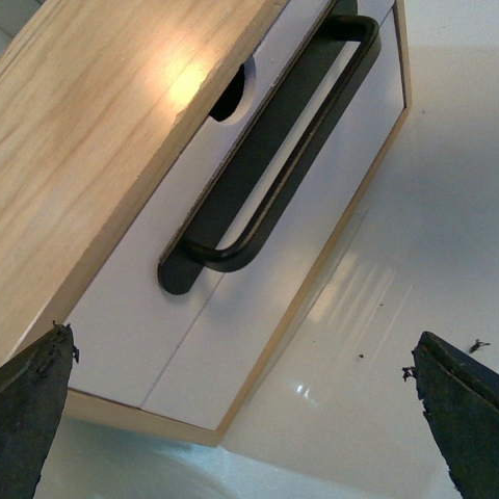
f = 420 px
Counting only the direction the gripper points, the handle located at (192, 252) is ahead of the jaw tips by 9.8 centimetres.
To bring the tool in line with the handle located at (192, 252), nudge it left.
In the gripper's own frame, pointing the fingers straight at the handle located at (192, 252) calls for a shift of 1.3 centimetres to the left and 3.0 centimetres down.
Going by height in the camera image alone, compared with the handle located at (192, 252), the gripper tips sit lower.
